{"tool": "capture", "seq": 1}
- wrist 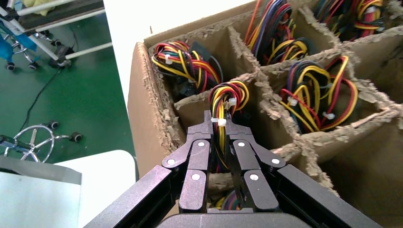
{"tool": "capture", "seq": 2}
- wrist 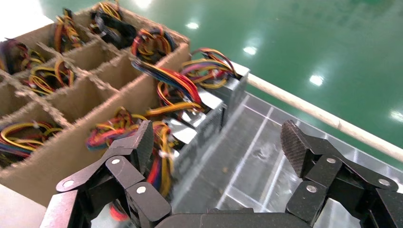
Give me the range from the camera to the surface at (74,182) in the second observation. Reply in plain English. The distance between the lens and the surface at (74,182) in the second observation is 0.09 metres.
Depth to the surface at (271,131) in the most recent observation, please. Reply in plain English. Looking through the camera, the surface at (271,131) in the most recent observation is about 0.39 metres away.
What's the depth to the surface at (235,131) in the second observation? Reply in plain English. The distance between the lens and the surface at (235,131) in the second observation is 0.38 metres.
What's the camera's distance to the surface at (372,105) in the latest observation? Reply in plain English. The range from the camera to the surface at (372,105) in the latest observation is 0.46 metres.
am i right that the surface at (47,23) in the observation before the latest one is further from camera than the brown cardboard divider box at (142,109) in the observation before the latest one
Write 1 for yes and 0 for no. 1
